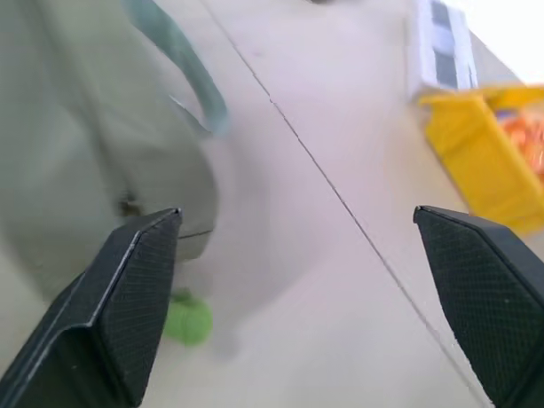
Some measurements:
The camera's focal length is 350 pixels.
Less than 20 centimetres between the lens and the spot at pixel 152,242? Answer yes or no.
yes
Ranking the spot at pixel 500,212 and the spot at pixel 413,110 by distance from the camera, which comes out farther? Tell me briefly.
The spot at pixel 413,110 is further away.
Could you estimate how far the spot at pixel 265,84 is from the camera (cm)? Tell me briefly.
37.7 centimetres.
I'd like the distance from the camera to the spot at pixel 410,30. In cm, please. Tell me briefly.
I'd say 47.8 centimetres.
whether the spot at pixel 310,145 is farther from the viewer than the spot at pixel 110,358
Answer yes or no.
yes
